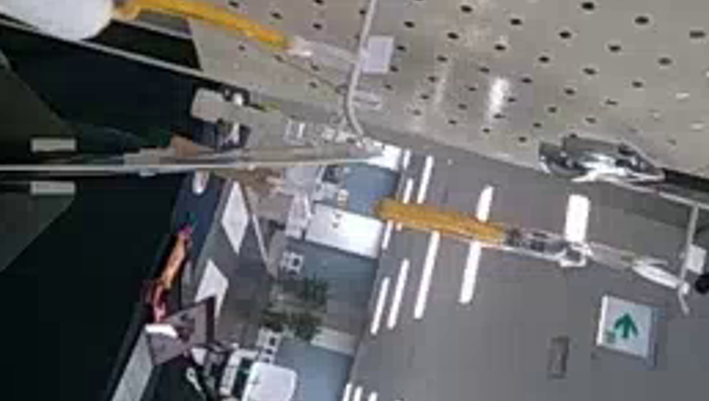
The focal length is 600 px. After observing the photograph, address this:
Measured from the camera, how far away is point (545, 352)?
3.578 metres

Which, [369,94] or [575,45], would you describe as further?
[369,94]

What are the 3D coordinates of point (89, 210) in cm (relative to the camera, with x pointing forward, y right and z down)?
(149.8, -68.5, 2.5)

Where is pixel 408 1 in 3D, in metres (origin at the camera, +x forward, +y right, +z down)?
(0.348, 0.031, -0.118)

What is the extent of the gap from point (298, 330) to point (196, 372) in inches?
167.83

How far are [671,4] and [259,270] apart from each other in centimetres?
755.9

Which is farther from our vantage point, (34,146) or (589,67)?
(589,67)

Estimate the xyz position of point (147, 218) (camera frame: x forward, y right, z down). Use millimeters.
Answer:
(1515, -538, 46)

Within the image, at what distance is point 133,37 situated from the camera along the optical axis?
0.516m

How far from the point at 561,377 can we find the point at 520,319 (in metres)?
0.679

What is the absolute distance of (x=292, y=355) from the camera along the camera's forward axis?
6805 millimetres

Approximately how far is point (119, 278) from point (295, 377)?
5534 mm

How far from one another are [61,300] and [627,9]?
1.454 m

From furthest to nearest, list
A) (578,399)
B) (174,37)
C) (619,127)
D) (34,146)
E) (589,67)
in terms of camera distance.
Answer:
(578,399)
(174,37)
(619,127)
(589,67)
(34,146)

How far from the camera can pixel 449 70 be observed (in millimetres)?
412

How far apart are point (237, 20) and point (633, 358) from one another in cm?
293.7

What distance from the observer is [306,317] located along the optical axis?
6888 millimetres

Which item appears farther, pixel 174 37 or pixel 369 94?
pixel 174 37

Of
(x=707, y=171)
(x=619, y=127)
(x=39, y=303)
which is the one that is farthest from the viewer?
(x=39, y=303)

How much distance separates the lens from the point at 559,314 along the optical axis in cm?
356.1

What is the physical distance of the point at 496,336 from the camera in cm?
420.5

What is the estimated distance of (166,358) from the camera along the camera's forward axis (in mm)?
1745

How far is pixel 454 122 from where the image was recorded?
485 mm
